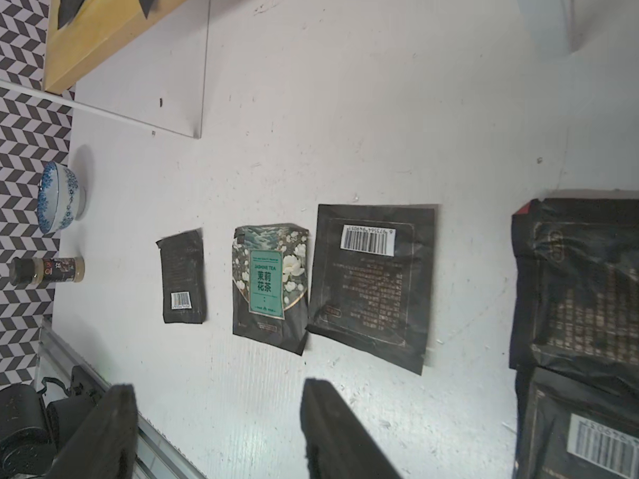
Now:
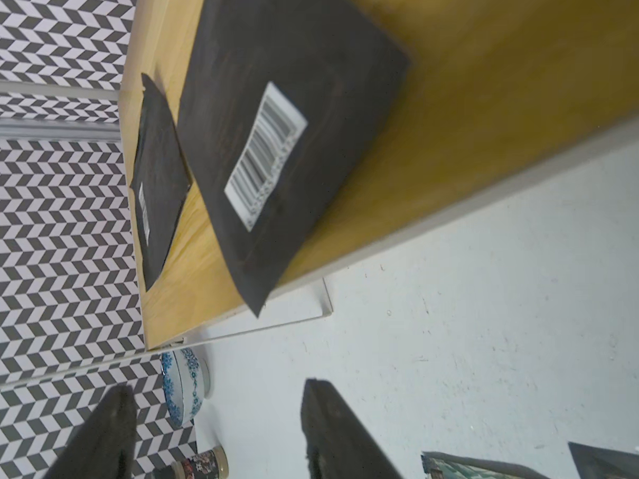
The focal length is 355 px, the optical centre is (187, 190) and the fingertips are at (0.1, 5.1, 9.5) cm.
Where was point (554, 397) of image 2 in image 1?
[322, 179]
